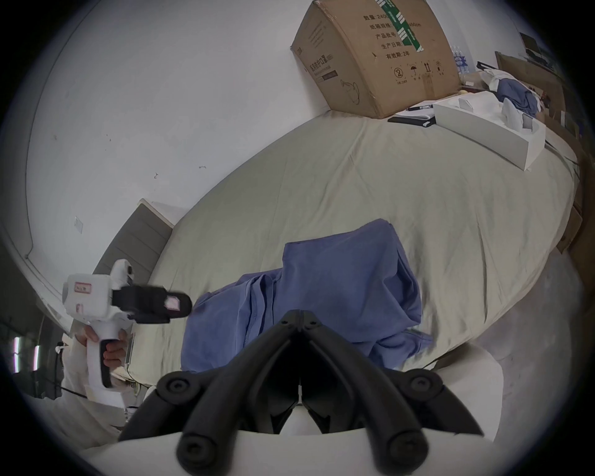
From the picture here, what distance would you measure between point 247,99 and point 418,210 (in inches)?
43.28

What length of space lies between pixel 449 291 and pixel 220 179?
130.8cm

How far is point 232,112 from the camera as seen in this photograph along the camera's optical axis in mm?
853

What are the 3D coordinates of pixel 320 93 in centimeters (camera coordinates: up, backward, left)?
(90.3, -85.2, -14.7)

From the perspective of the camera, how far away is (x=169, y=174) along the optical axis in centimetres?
101.2

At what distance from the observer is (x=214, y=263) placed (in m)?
0.433

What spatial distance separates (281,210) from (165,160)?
114.6 centimetres

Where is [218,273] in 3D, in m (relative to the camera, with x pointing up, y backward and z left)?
(-0.085, -0.393, 0.190)

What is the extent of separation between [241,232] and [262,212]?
0.251ft

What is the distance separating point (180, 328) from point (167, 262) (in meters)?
0.552

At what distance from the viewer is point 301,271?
0.235m

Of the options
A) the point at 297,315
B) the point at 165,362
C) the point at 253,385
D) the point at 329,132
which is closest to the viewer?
the point at 253,385

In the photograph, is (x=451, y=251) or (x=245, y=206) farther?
(x=245, y=206)

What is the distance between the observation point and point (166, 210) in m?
1.188

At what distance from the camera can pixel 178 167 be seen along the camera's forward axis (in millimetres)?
1001

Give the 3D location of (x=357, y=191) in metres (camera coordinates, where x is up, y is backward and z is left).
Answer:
(0.088, -0.313, -0.113)

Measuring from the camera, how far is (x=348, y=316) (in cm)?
16.2

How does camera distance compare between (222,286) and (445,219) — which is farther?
(222,286)

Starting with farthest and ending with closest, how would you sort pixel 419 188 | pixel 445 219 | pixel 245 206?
pixel 245 206 → pixel 419 188 → pixel 445 219

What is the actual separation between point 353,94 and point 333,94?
0.246 meters

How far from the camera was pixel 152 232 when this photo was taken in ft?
3.373

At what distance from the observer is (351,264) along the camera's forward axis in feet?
0.651

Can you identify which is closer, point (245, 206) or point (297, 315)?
point (297, 315)
